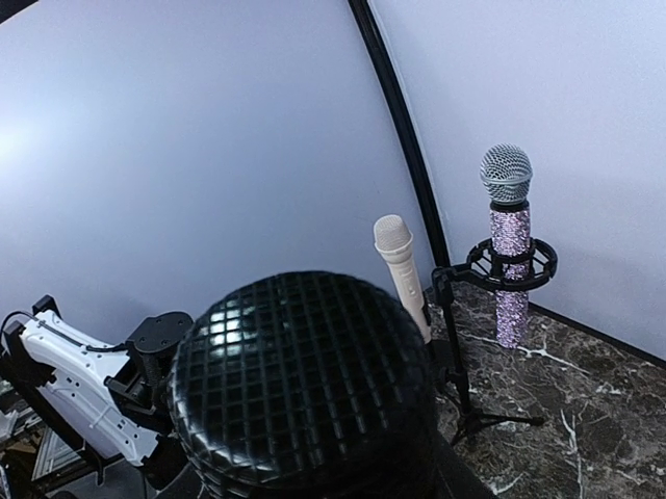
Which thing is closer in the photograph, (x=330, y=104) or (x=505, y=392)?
(x=505, y=392)

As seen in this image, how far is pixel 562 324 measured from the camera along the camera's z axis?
1.862ft

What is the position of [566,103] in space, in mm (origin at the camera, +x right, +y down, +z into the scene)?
(357, -216, 409)

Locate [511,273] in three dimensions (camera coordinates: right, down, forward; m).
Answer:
(0.189, 0.024, 0.325)

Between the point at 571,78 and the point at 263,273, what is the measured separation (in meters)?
0.656

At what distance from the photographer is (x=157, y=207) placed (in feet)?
1.984

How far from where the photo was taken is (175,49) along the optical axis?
542mm

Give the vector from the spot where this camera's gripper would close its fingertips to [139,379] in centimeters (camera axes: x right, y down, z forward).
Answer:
(-19.1, 8.3, 22.8)

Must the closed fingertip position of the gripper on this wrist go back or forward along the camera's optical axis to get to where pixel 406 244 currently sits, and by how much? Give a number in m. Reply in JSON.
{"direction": "forward", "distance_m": 0.342}

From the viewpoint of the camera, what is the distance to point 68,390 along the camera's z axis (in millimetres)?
404

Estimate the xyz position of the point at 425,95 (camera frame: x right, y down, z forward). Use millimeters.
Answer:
(211, -323, 674)

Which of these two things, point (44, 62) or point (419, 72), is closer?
point (44, 62)

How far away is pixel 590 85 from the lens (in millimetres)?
359

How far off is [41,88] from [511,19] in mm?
792

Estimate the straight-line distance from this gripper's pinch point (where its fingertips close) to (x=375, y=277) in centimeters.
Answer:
76.4

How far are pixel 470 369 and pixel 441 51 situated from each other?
0.588 metres

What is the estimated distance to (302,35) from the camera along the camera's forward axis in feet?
2.086

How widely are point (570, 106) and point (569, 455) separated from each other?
0.501m

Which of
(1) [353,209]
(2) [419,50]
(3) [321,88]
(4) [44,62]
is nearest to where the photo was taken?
(4) [44,62]

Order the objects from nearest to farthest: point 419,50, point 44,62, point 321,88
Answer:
1. point 44,62
2. point 419,50
3. point 321,88

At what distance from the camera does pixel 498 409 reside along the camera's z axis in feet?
1.593

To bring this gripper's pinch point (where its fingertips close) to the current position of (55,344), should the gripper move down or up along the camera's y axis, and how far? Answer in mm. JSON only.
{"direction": "down", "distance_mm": 64}

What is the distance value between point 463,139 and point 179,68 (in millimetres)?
559

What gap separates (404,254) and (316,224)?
1.099 ft

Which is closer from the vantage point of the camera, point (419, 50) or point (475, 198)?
point (419, 50)

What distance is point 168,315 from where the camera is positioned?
300mm

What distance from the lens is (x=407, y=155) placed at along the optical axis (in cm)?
80.0
